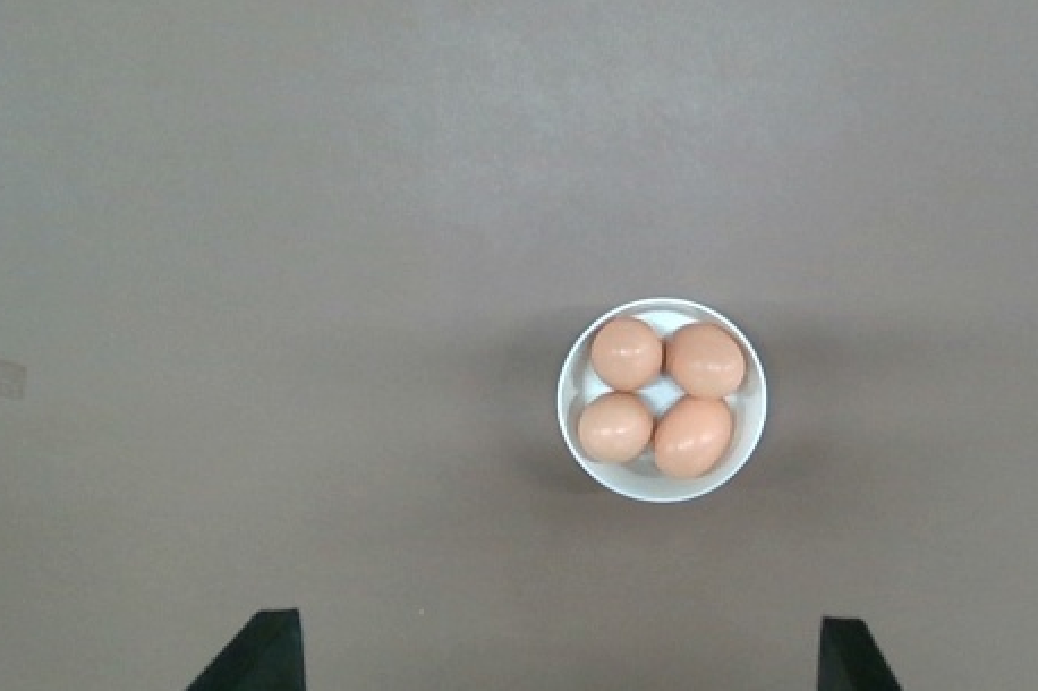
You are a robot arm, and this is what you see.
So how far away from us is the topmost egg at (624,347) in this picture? It's 49.4 cm away.
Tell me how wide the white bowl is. About 12.0 cm, judging by the image.
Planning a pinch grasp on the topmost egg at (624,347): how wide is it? 4.1 cm, roughly.
